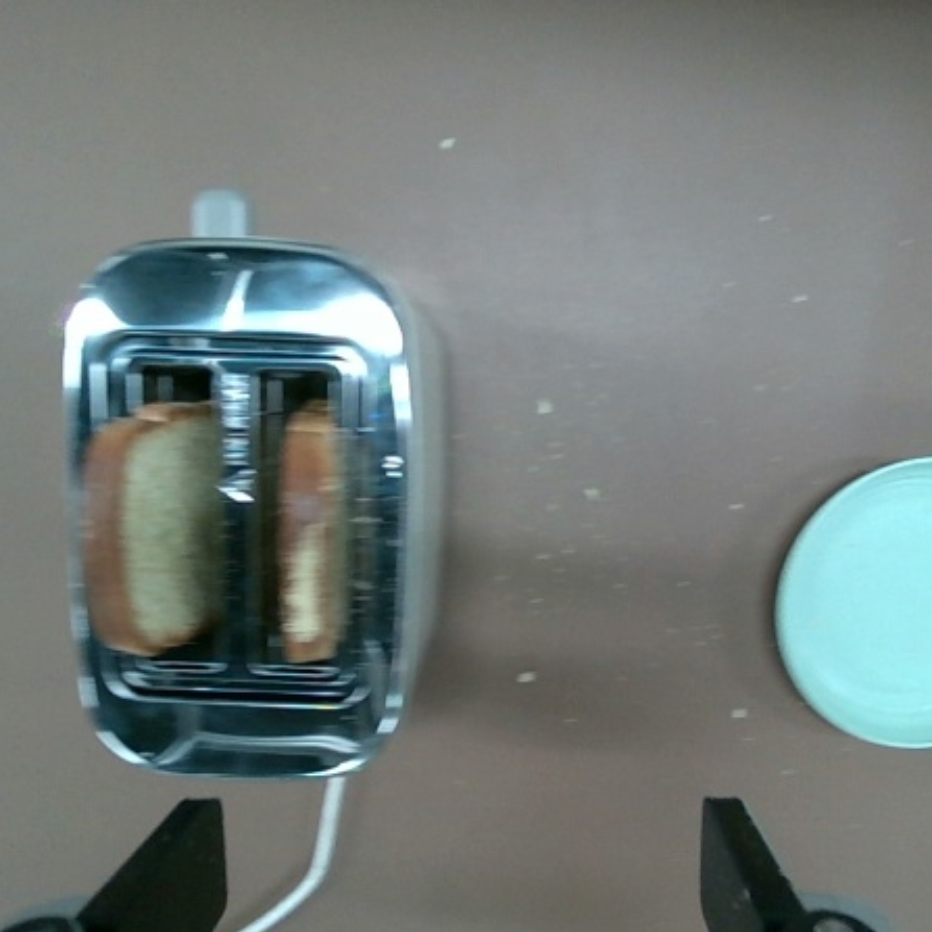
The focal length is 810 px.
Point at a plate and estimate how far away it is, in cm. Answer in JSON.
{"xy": [930, 584], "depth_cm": 54.7}
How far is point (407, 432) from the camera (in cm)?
35.7
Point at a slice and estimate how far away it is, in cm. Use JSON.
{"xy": [151, 463], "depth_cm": 33.3}
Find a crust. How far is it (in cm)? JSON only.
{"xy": [109, 447], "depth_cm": 31.7}
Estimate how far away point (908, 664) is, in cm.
55.4
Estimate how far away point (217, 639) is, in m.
0.368
